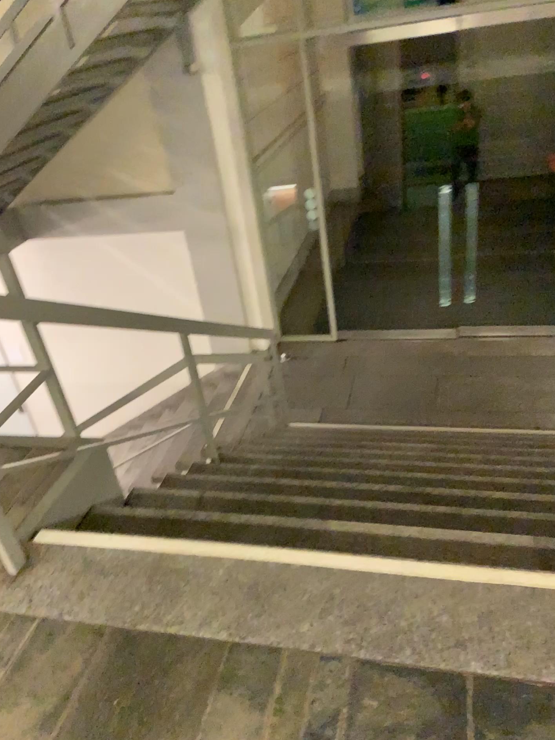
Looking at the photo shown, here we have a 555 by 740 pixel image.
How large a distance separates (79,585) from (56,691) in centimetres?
34

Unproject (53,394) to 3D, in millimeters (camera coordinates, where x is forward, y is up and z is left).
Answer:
(2383, -94, 858)

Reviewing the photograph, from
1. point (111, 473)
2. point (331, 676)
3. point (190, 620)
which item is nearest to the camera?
point (331, 676)

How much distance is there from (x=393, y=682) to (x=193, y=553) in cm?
71

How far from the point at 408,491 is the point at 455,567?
952 millimetres

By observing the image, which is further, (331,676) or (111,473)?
(111,473)

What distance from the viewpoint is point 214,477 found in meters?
3.10

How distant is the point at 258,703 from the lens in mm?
1491

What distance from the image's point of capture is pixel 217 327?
3.56 meters

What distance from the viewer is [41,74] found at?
159 inches

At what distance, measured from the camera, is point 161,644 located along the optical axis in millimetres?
1676

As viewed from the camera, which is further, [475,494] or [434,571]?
[475,494]

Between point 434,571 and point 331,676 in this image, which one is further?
point 434,571

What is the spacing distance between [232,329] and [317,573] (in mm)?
2176

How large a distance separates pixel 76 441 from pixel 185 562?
871mm

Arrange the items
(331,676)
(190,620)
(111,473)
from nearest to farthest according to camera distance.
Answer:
(331,676), (190,620), (111,473)

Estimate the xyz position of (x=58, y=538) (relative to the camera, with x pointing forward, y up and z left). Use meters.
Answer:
(2.06, -0.55, 0.72)

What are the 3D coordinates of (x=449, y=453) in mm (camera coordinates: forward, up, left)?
(3730, -496, -1023)

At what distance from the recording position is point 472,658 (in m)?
1.50

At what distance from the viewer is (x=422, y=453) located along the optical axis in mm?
3754

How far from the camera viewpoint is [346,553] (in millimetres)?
1978

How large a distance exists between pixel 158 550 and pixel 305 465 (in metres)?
1.54

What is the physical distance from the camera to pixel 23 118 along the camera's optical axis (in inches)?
167
